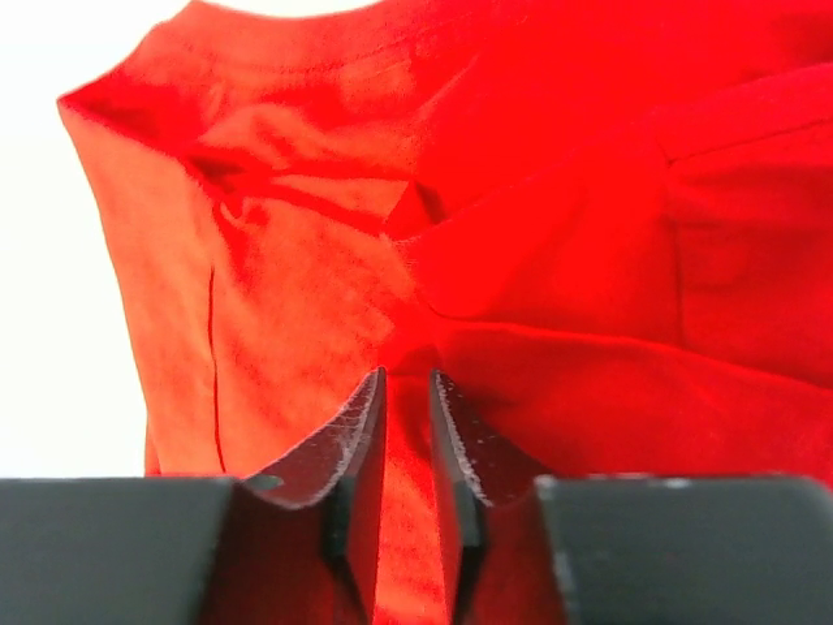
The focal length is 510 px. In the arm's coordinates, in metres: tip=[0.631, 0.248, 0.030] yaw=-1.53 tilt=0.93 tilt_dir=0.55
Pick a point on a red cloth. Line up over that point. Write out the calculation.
Red cloth: pixel (560, 202)
Where the gripper would land: (407, 384)
Offset right in the picture ≈ 0.045 m
Offset up in the picture ≈ 0.048 m
Picture right, in the arm's axes = (cos(yaw), sin(yaw)) = (cos(-1.53), sin(-1.53)) = (0.041, -0.999)
Picture up, in the arm's axes = (-sin(yaw), cos(yaw)) = (0.999, 0.041)
Move = offset right · picture right + offset up · picture up = 0.045 · (0.041, -0.999) + 0.048 · (0.999, 0.041) = (0.050, -0.043) m
Target = tip + move = (0.631, 0.248) + (0.050, -0.043) = (0.681, 0.205) m
Length of the move = √(0.050² + (-0.043)²) = 0.066 m
Lined up before the move (within 0.02 m)? 0.066 ≥ 0.02, so no
